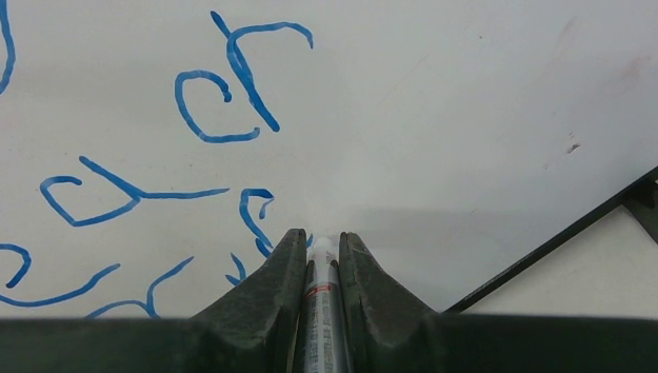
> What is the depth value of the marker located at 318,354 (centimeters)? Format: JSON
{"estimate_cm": 8.1}
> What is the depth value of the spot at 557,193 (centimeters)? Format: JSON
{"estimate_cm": 19.3}
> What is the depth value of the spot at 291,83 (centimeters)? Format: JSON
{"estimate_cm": 15.9}
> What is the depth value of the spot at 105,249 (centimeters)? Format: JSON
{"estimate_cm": 17.6}
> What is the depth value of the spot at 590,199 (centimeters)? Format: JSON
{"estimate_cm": 19.7}
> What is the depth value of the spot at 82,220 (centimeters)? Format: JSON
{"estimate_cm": 16.9}
